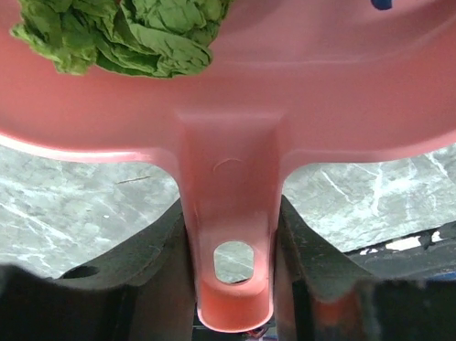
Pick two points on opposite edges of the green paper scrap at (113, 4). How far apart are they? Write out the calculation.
Actual size ≈ 4.6 cm
Edges: (20, 4), (230, 4)
Size in the image = 230 - 20 = 210 px
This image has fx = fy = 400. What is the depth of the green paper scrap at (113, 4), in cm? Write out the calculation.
Depth = focal length * actual size / size in the image = 400 * 4.6 / 210 = 8.8 cm
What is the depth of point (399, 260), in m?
0.237
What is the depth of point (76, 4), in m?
0.090
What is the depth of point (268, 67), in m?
0.117
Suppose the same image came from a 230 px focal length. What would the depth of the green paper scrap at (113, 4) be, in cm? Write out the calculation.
Depth = focal length * actual size / size in the image = 230 * 4.6 / 210 = 5.0 cm
